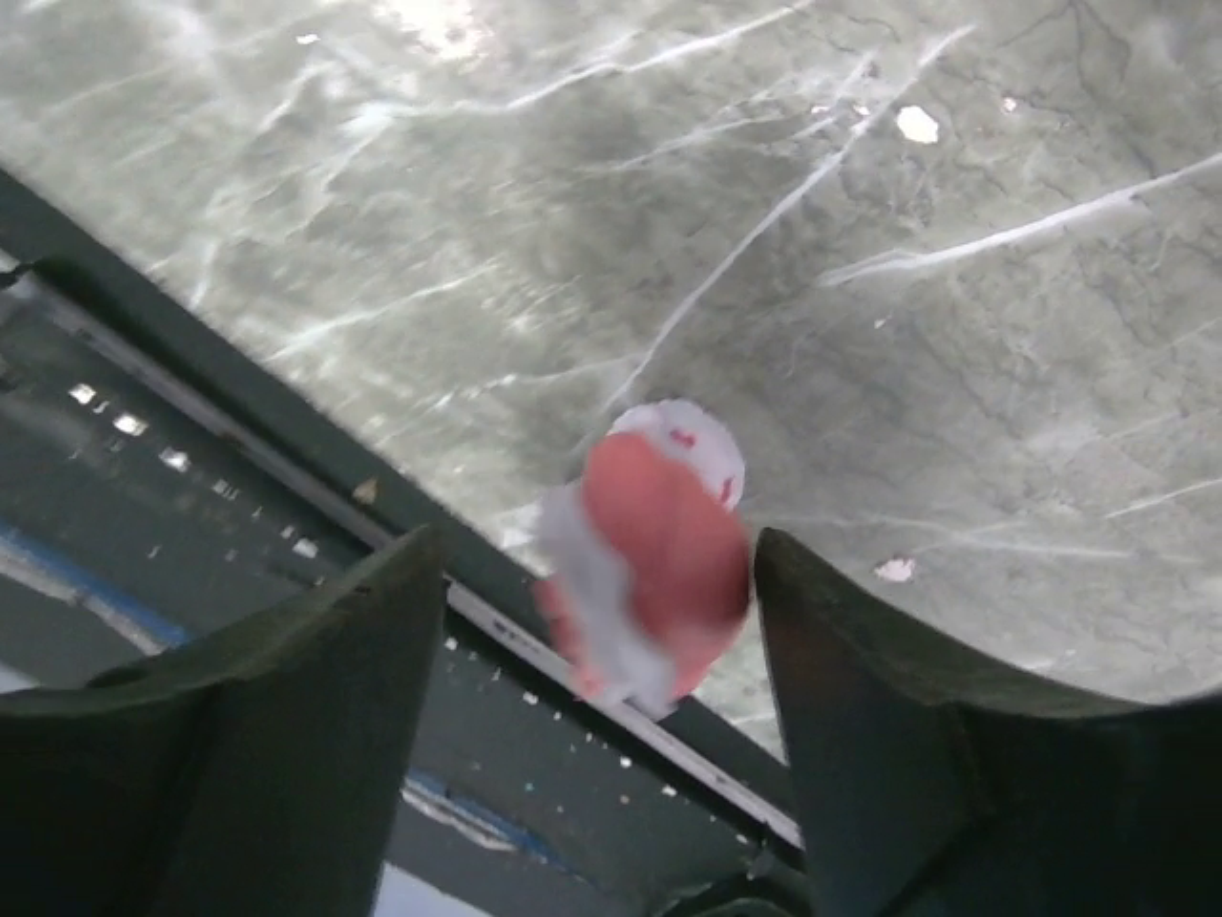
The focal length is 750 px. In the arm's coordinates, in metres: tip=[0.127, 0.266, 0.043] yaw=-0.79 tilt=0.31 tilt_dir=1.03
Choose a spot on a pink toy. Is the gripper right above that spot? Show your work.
Pink toy: at (646, 593)
Where the gripper would land: (598, 547)
Offset right in the picture ~ 0.011 m
Offset up in the picture ~ 0.009 m (measured in the arm's xy plane; from this camera angle, the point appears below the landing spot)
Picture right, in the arm's axes = (cos(yaw), sin(yaw)) = (cos(-0.79), sin(-0.79)) = (0.704, -0.710)
Picture up, in the arm's axes = (-sin(yaw), cos(yaw)) = (0.710, 0.704)
Move = offset right * picture right + offset up * picture up = 0.011 * (0.704, -0.710) + 0.009 * (0.710, 0.704) = (0.014, -0.001) m
Target = tip + move = (0.127, 0.266) + (0.014, -0.001) = (0.141, 0.265) m
Distance to move = sqrt(0.014**2 + (-0.001)**2) = 0.014 m
Lined up (within 0.02 m)? 0.014 < 0.02, so yes
